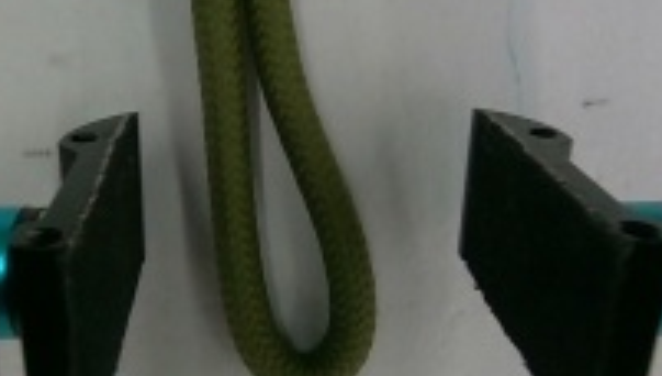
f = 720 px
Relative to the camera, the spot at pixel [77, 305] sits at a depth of 6.5 cm.
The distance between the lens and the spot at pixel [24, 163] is 10.8 cm.
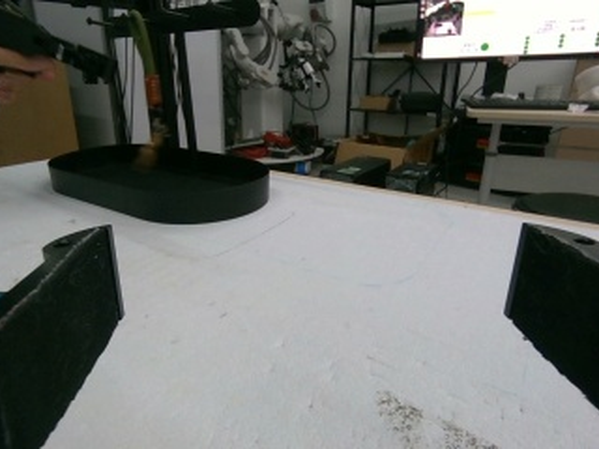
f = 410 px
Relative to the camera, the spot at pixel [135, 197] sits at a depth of 36.7 cm.
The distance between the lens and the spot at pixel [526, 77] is 269.6 cm.
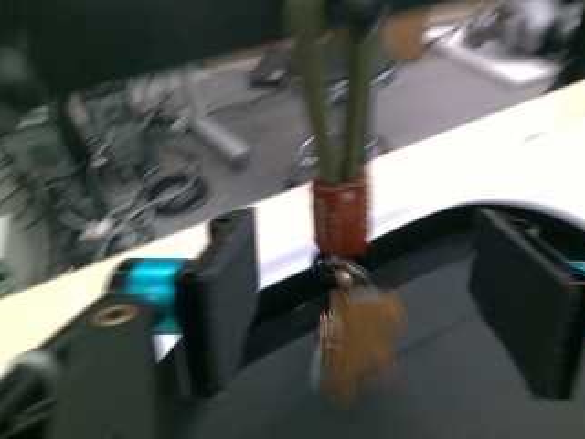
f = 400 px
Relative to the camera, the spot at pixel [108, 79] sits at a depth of 10.3 cm.
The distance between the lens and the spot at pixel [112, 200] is 147.9 cm.
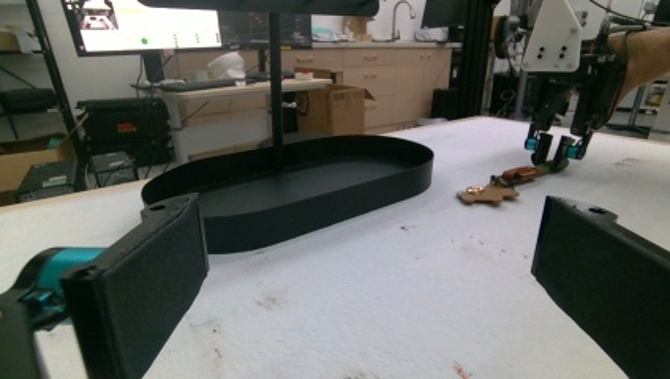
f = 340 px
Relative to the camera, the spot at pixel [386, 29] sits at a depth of 327.2 cm.
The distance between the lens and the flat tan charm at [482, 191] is 33.8 cm.
